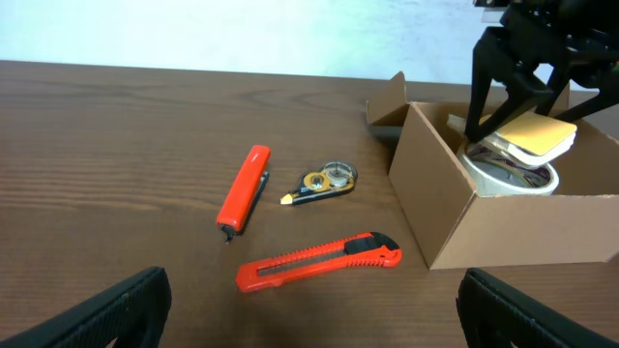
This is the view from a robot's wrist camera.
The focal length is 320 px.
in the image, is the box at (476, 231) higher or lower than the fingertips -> Higher.
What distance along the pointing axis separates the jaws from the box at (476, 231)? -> 13.6 cm.
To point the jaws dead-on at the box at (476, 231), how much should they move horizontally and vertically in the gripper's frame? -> Right: 13.3 cm; down: 8.0 cm.
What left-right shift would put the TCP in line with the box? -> Right: 13.3 cm.
